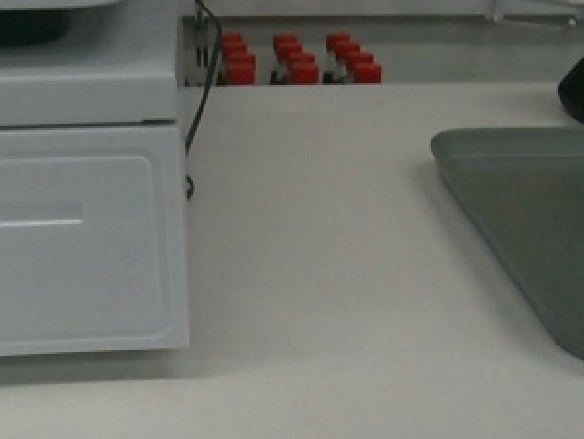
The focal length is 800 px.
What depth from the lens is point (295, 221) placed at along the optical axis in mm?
433

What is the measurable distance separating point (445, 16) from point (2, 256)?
1.026 m

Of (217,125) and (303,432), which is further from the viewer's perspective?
(217,125)

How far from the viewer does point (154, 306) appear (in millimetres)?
264

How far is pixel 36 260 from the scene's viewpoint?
0.251 m

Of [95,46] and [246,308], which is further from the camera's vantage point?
[246,308]

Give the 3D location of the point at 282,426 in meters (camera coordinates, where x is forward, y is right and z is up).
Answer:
(0.258, -0.004, -0.069)

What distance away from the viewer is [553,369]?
0.298 meters

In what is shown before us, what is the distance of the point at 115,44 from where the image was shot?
27.1 cm

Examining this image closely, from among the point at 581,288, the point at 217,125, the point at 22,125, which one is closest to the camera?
the point at 22,125

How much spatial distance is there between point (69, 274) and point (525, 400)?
164 millimetres

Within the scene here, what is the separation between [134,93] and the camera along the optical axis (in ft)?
0.782

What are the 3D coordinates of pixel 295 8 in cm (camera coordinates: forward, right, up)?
(116.2, 0.2, 29.3)

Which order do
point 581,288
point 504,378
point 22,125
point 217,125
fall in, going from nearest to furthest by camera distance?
1. point 22,125
2. point 504,378
3. point 581,288
4. point 217,125

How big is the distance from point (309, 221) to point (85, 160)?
20.4cm

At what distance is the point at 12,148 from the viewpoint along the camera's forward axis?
0.238 meters

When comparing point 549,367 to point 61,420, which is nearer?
point 61,420

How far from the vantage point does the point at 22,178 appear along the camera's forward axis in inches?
9.51

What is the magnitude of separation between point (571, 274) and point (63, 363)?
0.757 ft

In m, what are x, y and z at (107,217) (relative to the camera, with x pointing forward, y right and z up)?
(0.250, -0.059, 0.001)

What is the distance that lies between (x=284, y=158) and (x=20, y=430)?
31.3cm

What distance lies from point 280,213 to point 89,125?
211mm

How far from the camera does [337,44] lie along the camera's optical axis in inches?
41.92
